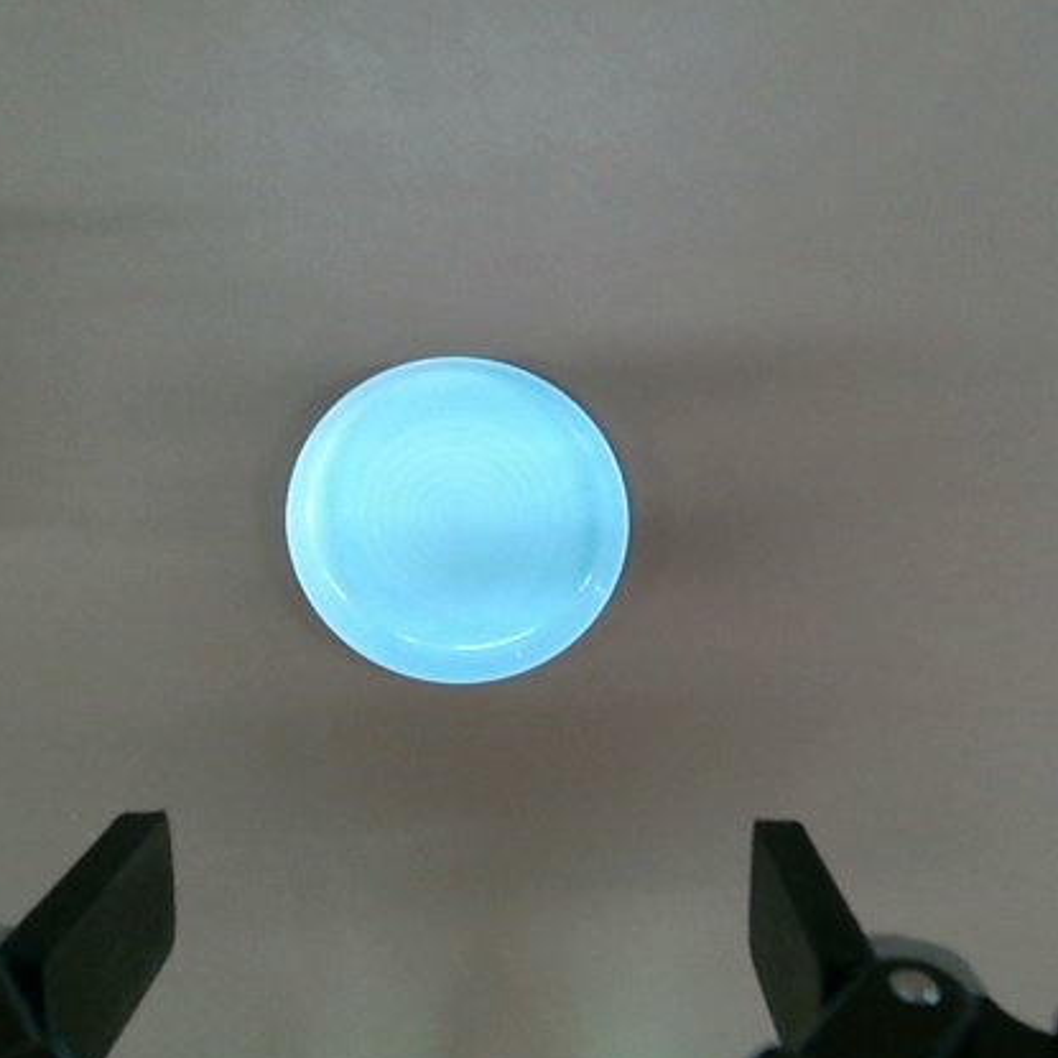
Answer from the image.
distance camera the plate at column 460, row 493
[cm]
54.6 cm.
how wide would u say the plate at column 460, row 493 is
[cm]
Roughly 18.7 cm.
